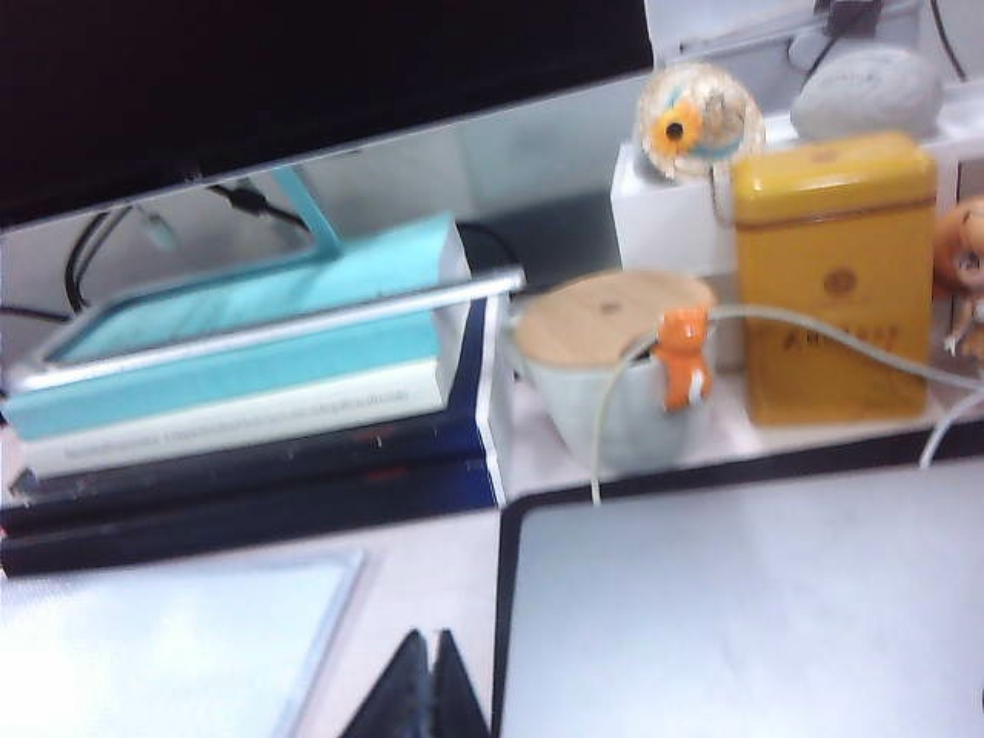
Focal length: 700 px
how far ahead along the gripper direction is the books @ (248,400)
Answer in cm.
roughly 25.6 centimetres

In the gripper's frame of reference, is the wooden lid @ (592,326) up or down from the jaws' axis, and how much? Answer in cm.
8.5 centimetres down

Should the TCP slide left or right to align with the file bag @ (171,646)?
left

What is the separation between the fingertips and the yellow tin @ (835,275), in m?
roughly 0.291 metres

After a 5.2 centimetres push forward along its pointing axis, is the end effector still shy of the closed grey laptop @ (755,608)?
yes

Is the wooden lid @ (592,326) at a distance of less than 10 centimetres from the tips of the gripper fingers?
no

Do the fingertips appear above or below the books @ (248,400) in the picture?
below

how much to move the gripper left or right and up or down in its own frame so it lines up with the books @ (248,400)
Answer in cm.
13.6 centimetres left, 13.7 centimetres down

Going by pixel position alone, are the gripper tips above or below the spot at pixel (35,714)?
above

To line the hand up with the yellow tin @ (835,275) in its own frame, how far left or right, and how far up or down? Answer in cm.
15.8 centimetres right, 5.2 centimetres down

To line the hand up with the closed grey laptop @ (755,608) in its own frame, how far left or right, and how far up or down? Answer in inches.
3.8 inches right, 4.6 inches down

